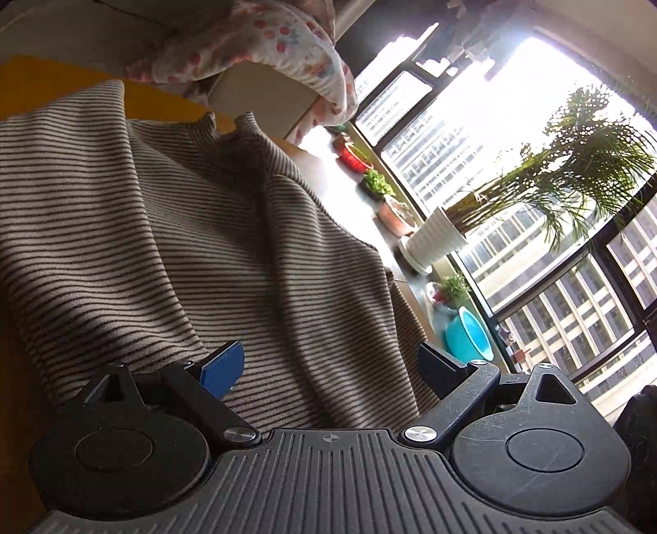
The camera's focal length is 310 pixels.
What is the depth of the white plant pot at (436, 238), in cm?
204.4
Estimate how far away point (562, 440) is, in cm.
4.8
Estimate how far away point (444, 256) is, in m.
1.945
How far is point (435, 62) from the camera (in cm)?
217.6
